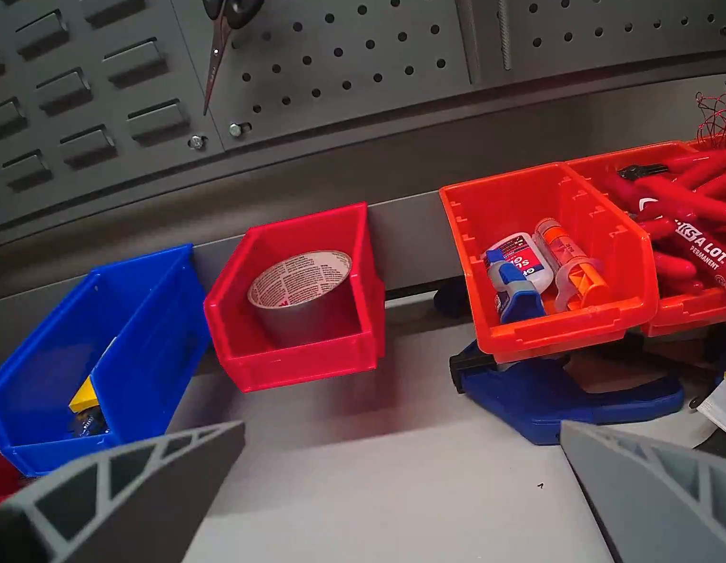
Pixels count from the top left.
(1) From the camera, how far is point (270, 246)?
Solution: Around 398 millimetres.
(2) How far is the blue box @ (65, 362) from where the picture was taken?
Solution: Depth: 360 millimetres.
(3) What's the range from the camera to point (467, 57)?
Solution: 353 millimetres.
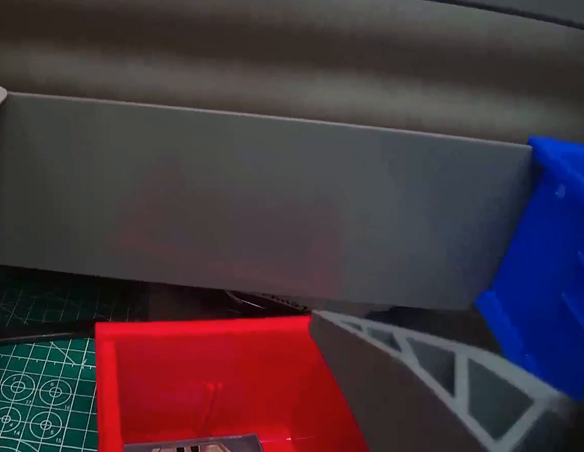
(4) From the camera, how far is the red box @ (242, 385)?
Solution: Around 220 millimetres.
(5) How far is point (115, 13) from where the picture was taken?
Solution: Depth: 209 millimetres.
(6) What's the range from the camera to point (125, 350)?
Solution: 186 millimetres.
